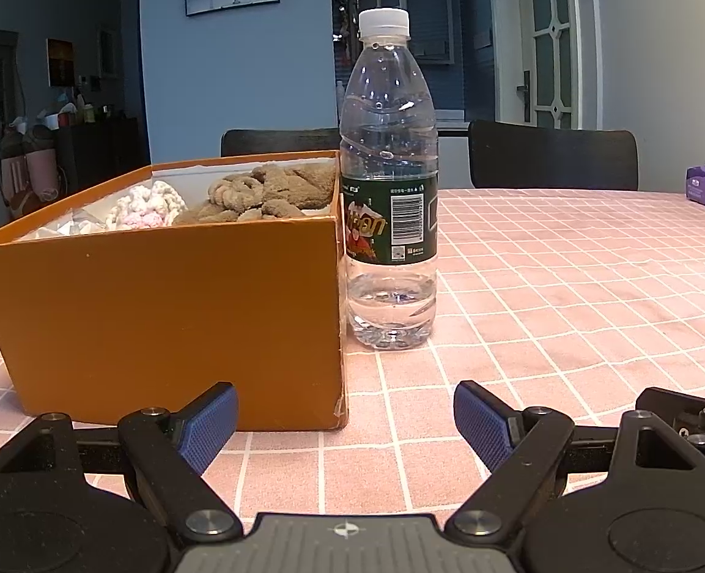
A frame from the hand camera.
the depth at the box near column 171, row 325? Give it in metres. Maybe 0.186 m.
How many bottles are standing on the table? There is one bottle on the table.
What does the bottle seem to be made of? It seems to be made of clear plastic.
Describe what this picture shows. A robot gripper's two open jaws face an open orange-brown box of soft, fuzzy-looking items and a clear bottle on a table with a pink checked cloth.
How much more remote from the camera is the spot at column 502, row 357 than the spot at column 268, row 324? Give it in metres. 0.086 m farther.
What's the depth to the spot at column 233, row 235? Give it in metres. I'd estimate 0.170 m.
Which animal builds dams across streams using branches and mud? Beavers build dams from branches and mud.
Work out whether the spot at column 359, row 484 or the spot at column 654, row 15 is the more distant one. The spot at column 654, row 15.
